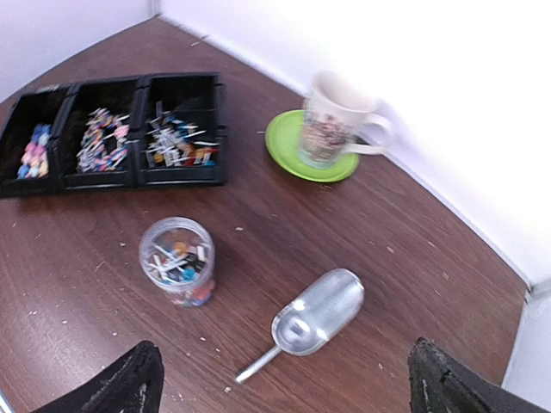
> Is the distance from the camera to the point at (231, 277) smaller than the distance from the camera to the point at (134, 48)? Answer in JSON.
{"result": true}
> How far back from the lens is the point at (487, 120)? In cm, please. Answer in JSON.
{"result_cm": 36.1}
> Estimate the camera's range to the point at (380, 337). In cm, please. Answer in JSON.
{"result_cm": 34.8}
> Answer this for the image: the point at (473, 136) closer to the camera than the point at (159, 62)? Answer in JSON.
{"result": true}
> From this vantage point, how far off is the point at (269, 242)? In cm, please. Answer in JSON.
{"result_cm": 38.8}
